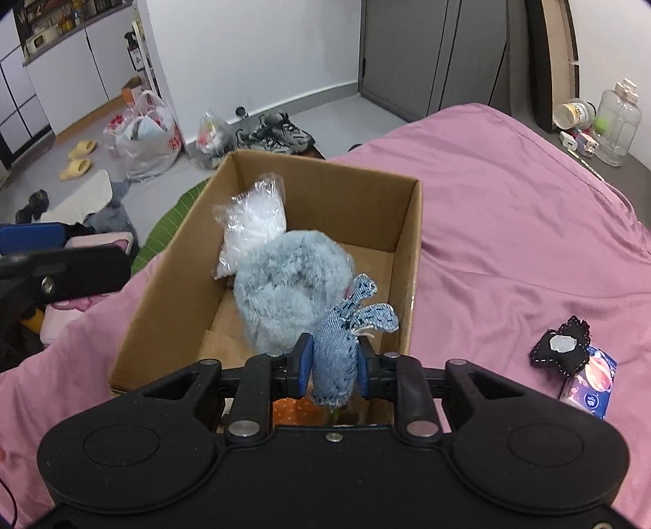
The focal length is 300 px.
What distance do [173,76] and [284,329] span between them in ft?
3.77

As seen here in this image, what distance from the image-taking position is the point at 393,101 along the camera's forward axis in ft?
4.36

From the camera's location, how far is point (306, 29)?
1.02 m

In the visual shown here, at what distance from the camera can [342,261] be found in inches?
8.19

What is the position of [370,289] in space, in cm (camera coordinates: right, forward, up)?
(1.8, 14.9, -1.0)

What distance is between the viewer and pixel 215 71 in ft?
3.09

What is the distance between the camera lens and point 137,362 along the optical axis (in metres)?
0.16

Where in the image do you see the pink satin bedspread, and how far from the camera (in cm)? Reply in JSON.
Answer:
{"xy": [508, 227], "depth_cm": 30.7}

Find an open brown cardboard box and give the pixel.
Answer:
(407, 252)

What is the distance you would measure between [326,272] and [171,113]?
1.21 m

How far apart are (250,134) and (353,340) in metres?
1.13

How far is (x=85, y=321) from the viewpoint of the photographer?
24.6 centimetres

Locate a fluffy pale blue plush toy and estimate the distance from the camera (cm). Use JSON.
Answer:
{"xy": [284, 285], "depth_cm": 20.6}

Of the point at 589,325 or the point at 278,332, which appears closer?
the point at 278,332

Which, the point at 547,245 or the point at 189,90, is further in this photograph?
the point at 189,90

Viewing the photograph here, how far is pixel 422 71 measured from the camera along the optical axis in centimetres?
107.0

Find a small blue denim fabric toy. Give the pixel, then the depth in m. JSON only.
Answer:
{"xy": [340, 342], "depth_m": 0.130}

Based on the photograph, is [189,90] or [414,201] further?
[189,90]

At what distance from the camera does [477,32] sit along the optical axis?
75.6 cm

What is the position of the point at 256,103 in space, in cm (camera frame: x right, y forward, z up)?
(-34.0, 117.0, 73.2)

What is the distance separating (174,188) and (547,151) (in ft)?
3.90
